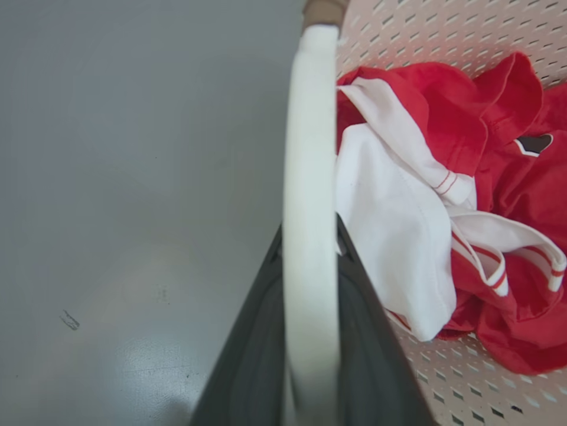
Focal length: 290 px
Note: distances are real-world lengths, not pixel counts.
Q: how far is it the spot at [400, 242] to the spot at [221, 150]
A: 25.0 cm
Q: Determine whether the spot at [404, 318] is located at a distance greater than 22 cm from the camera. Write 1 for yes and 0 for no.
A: 0
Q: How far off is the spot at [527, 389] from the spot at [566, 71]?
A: 21.3 cm
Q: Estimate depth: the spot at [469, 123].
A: 17.0 cm
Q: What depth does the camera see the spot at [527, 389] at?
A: 15.9 cm
